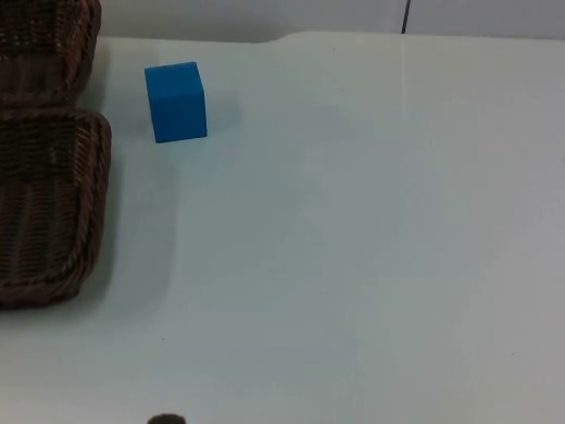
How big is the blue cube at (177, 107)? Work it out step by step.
Actual size ≈ 6.6 cm
Opposite edges: (172, 65), (182, 140)
Size in pixels = √((182 - 172)² + (140 - 65)²) = 76 px
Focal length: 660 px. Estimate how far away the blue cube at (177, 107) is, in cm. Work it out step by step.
Depth = focal length × actual size / size in pixels = 660 × 6.6 / 76 = 57.3 cm
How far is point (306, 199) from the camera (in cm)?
56.1
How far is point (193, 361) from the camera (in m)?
0.459
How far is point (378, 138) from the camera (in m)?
0.609
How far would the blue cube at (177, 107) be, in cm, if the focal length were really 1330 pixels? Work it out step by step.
Depth = focal length × actual size / size in pixels = 1330 × 6.6 / 76 = 115.5 cm
